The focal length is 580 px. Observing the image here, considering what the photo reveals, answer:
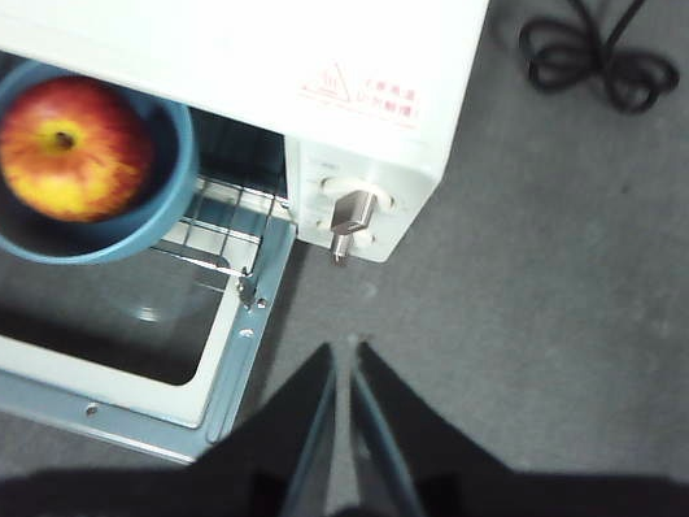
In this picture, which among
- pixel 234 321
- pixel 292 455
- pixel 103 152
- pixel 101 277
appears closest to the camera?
pixel 292 455

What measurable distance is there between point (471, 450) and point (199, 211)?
341mm

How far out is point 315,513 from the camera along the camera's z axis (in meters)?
0.100

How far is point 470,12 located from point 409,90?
4.8cm

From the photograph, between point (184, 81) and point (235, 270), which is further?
point (235, 270)

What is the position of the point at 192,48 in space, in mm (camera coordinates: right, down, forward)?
(-64, -89, 246)

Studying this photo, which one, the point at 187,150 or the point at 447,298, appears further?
the point at 447,298

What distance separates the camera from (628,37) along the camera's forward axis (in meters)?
0.512

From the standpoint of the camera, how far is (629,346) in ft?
1.477

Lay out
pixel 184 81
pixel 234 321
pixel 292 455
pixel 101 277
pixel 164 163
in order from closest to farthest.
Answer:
pixel 292 455 → pixel 184 81 → pixel 164 163 → pixel 234 321 → pixel 101 277

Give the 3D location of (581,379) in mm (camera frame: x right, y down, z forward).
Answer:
(178, 91, 441)

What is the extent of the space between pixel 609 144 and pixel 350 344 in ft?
0.900

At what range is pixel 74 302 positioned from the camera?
1.379ft

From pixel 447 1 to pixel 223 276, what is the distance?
256 millimetres

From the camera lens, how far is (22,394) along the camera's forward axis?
1.178 feet

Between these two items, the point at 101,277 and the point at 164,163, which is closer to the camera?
the point at 164,163

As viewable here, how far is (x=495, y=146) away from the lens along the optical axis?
479 millimetres

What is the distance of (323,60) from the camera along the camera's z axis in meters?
0.250

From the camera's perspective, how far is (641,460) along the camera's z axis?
431mm

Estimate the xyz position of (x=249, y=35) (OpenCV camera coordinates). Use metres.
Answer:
(-0.041, -0.096, 0.250)

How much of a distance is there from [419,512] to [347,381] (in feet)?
1.172

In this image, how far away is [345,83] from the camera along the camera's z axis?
24.9cm

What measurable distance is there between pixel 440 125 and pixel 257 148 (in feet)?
0.622
